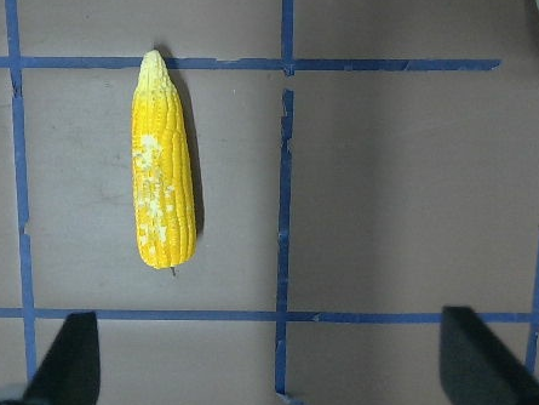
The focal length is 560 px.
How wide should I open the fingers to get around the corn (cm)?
4.7
